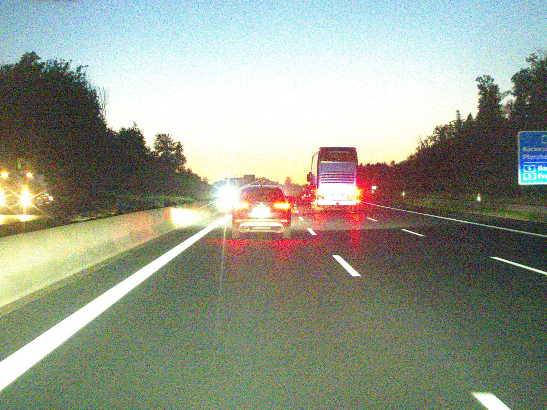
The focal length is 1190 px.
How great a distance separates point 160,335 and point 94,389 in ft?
10.5

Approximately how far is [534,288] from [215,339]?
26.8 feet

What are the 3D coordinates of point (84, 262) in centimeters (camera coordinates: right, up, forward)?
(-330, -100, 2067)

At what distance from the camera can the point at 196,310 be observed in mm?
15014

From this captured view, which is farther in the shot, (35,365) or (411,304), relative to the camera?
(411,304)

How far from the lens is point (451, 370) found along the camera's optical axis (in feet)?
33.6

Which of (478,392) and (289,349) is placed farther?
(289,349)

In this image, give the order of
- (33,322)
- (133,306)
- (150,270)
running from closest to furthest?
(33,322) → (133,306) → (150,270)

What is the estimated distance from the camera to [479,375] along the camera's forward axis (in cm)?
1002

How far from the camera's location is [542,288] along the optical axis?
18786mm

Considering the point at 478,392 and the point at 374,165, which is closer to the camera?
the point at 478,392

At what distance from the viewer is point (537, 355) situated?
11.2 m

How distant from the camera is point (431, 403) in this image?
28.4 feet

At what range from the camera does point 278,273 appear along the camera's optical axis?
21.4m

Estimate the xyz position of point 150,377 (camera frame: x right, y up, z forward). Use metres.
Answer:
(-1.00, -1.40, 9.65)

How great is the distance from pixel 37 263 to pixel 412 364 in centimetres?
824

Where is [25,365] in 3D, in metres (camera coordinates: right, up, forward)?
(-2.13, -1.37, 10.16)

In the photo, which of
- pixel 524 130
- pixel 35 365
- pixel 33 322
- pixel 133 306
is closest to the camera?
pixel 35 365

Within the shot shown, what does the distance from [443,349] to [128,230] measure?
16962mm

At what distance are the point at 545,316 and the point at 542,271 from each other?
8274 millimetres

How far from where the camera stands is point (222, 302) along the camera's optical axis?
1616 centimetres

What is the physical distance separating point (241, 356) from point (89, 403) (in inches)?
104

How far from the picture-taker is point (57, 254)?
61.6 feet
